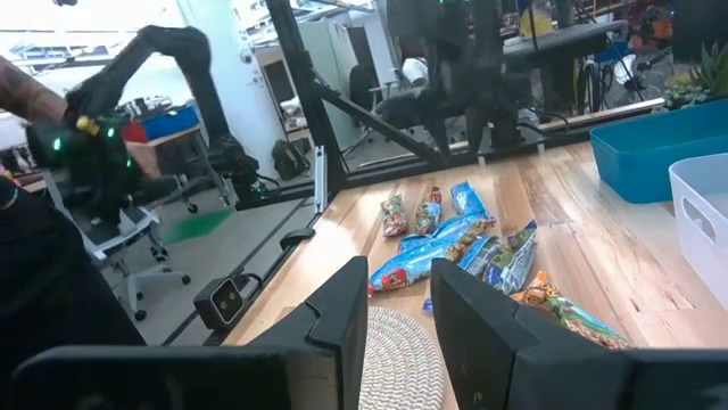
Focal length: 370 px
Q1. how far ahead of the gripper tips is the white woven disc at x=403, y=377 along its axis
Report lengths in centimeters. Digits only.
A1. 13.4

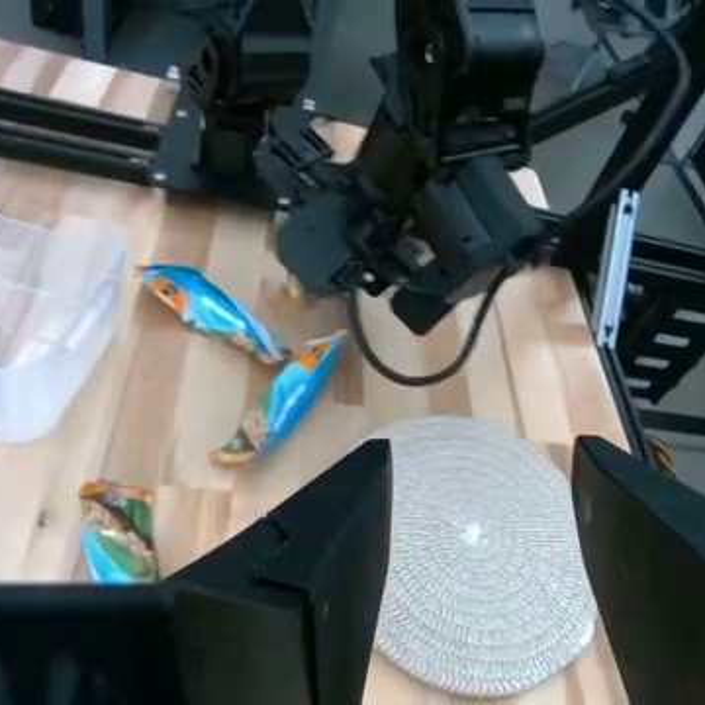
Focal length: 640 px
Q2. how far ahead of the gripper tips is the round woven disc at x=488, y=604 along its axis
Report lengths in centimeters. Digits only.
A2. 22.8

